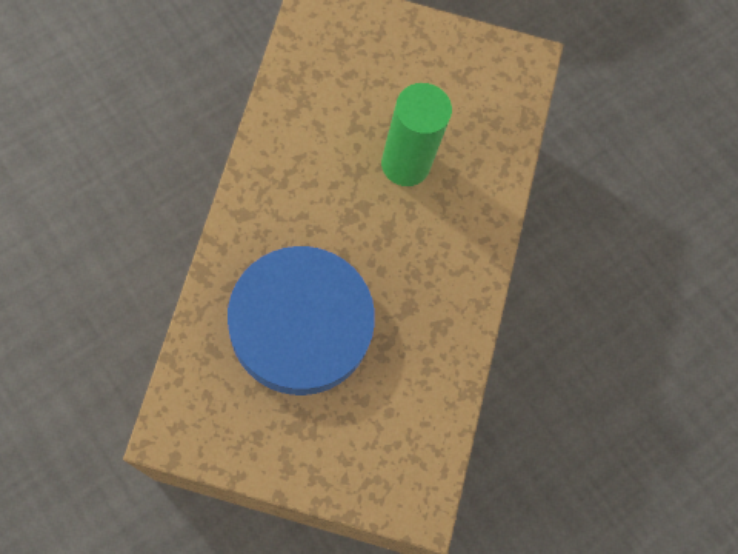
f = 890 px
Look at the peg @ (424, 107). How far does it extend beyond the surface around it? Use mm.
35
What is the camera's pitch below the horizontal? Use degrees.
71
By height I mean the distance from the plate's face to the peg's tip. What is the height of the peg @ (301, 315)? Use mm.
10
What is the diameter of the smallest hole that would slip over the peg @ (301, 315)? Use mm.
41
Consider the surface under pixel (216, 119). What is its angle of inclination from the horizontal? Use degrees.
0
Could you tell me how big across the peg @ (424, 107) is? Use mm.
15
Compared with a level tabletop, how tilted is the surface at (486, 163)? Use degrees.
0
